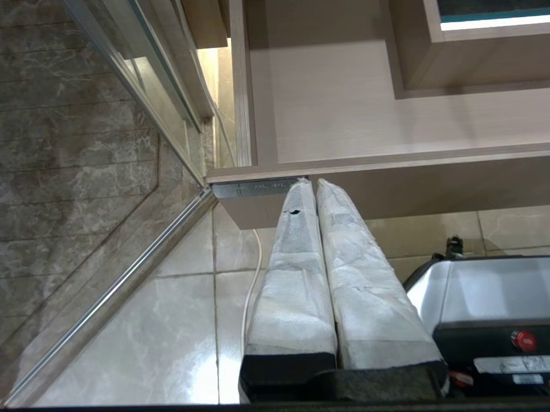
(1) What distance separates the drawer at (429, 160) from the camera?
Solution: Its depth is about 34.7cm.
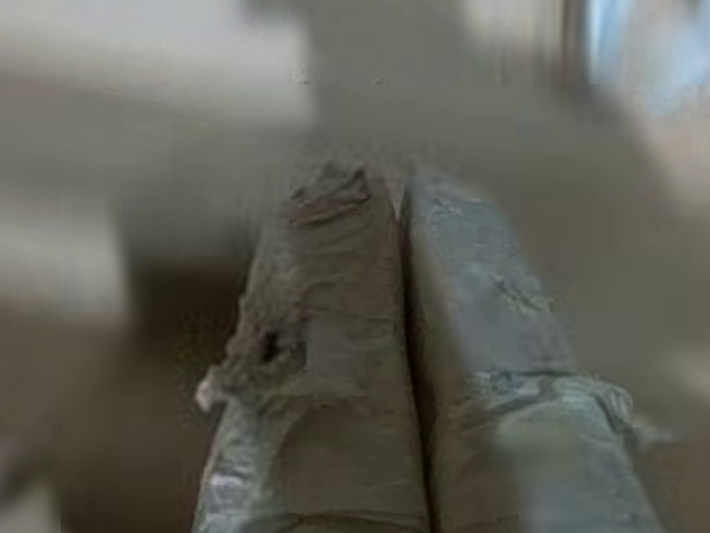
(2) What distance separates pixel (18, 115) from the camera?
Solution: Its depth is about 32.4cm.
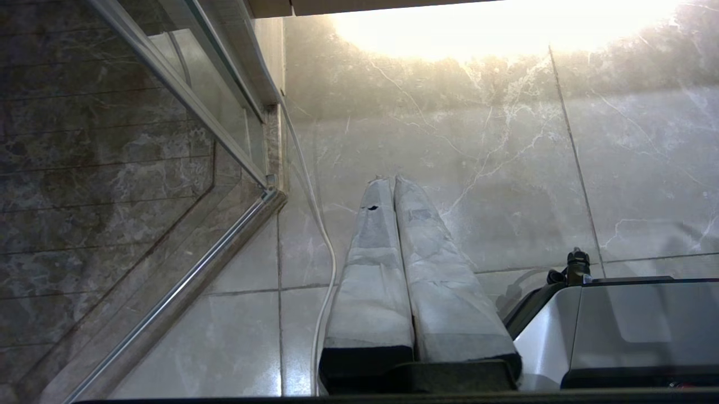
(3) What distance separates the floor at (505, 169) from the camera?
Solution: Its depth is about 63.0cm.
